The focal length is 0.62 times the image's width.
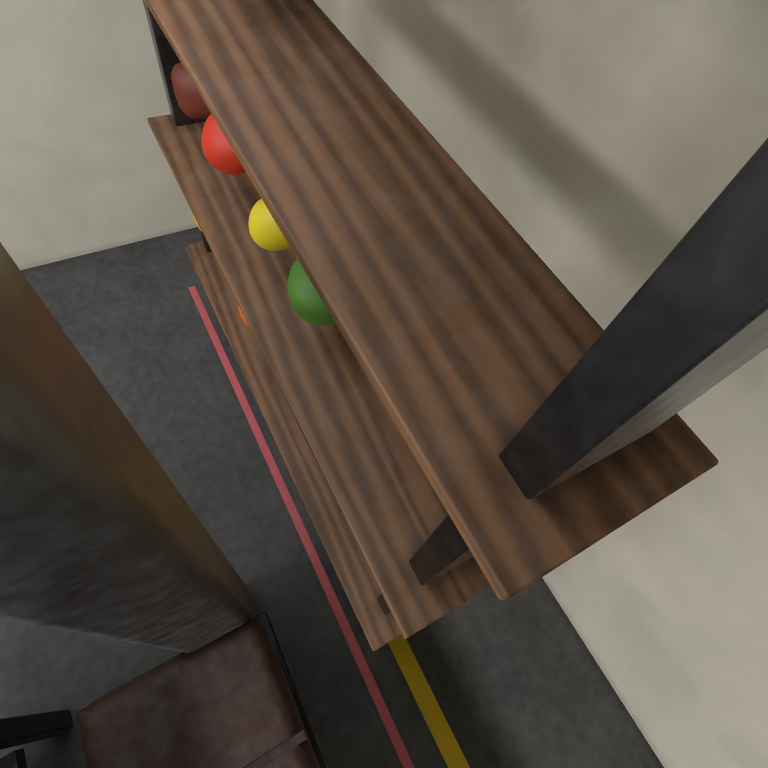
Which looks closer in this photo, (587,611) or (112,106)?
(587,611)

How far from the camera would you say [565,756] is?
2067 millimetres

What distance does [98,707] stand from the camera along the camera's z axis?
149.7cm

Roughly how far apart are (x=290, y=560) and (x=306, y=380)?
1.376 metres

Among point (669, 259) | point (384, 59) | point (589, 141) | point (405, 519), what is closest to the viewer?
point (669, 259)

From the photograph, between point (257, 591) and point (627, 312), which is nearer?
point (627, 312)

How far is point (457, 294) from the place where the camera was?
2.212 feet

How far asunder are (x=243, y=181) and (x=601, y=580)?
6.684ft

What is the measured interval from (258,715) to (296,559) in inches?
32.40

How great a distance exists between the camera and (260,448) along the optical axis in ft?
8.473

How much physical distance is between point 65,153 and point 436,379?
9.491 feet

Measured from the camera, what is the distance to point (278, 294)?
139.7 cm

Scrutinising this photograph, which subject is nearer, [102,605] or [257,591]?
[102,605]

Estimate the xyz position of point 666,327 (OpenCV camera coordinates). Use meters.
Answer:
(0.178, -0.036, 0.309)

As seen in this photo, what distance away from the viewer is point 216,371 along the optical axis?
278.8 centimetres

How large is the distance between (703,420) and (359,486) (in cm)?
95.4

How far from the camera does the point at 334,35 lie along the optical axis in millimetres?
990

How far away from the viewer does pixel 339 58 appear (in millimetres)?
948

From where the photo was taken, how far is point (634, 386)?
349mm

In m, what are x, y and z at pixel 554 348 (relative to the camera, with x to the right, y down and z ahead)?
(0.225, -0.047, 0.647)

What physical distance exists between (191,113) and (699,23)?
136.9 centimetres

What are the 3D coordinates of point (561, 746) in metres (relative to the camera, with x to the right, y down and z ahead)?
(0.754, 1.541, 2.083)

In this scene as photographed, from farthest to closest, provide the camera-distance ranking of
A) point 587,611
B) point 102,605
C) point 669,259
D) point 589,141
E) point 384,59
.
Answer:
point 587,611
point 384,59
point 589,141
point 102,605
point 669,259
